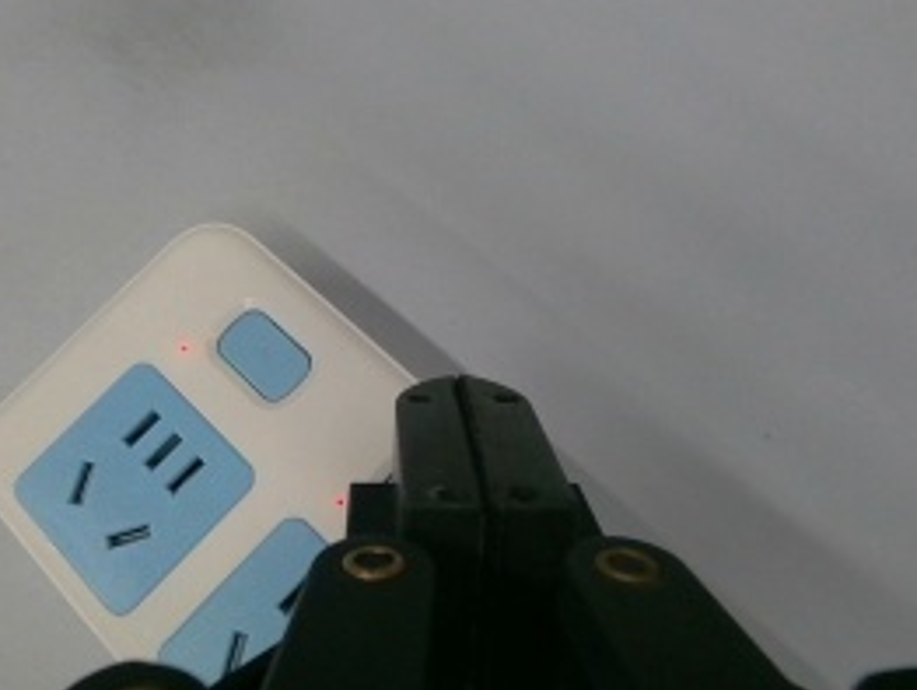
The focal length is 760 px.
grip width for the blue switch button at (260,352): 0.4 inches
